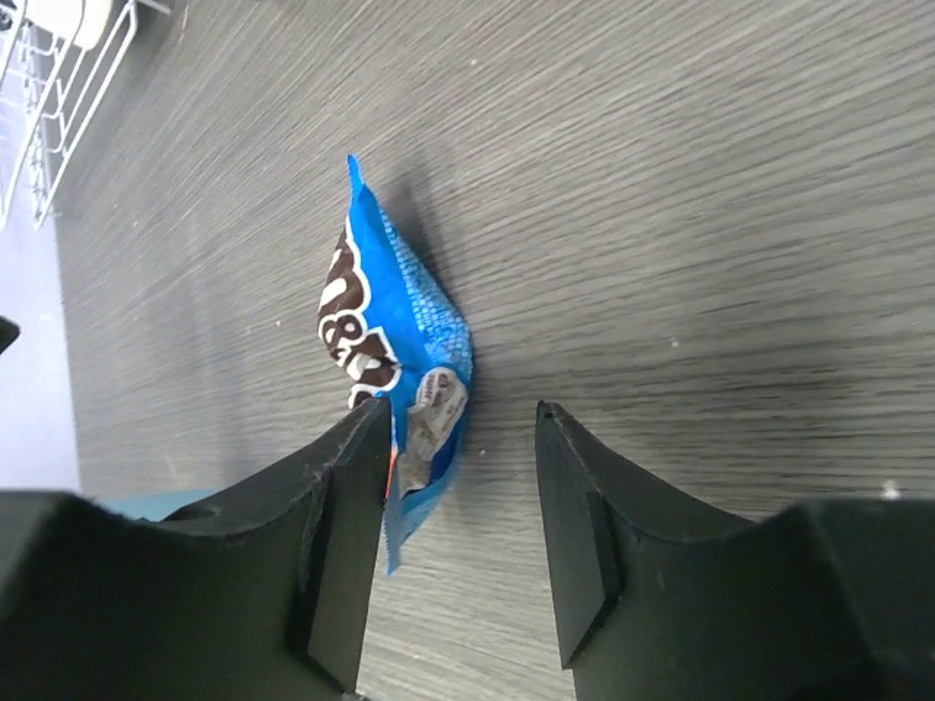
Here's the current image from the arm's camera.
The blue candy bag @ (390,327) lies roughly 4 cm from the fingertips.
